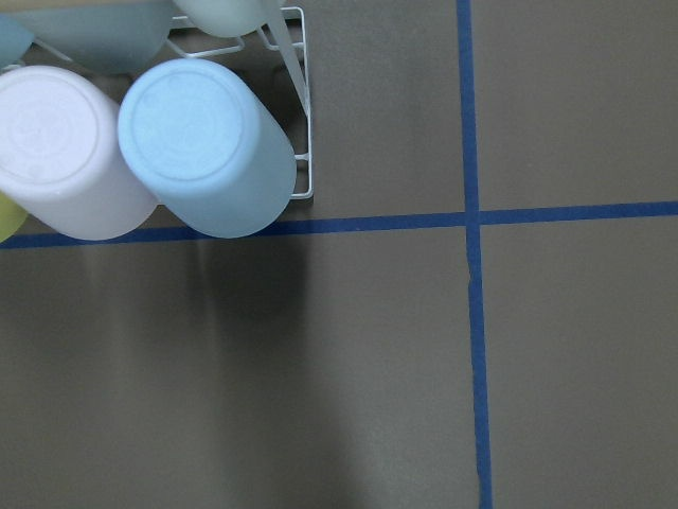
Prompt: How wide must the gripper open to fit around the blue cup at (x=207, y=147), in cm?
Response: approx. 5.7 cm

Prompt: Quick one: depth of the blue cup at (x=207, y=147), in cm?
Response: approx. 19.2 cm

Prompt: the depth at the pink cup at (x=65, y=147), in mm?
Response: approx. 198 mm

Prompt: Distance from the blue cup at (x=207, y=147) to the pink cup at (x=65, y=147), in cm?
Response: approx. 6.0 cm

